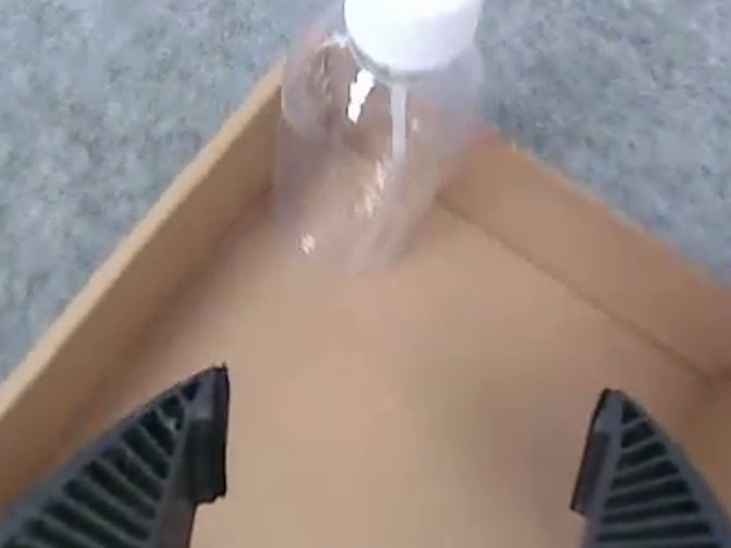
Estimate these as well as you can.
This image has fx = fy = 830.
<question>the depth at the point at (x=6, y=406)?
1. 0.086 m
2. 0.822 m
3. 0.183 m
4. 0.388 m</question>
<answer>3.</answer>
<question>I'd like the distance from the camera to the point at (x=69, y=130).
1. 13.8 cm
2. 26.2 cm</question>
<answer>2.</answer>
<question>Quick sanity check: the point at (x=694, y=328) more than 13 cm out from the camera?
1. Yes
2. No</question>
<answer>1.</answer>
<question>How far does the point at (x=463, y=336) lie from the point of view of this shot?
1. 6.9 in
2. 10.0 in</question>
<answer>2.</answer>
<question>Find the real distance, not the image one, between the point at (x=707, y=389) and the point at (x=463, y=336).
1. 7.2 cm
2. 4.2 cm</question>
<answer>1.</answer>
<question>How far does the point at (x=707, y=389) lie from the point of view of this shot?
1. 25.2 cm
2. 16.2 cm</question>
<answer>1.</answer>
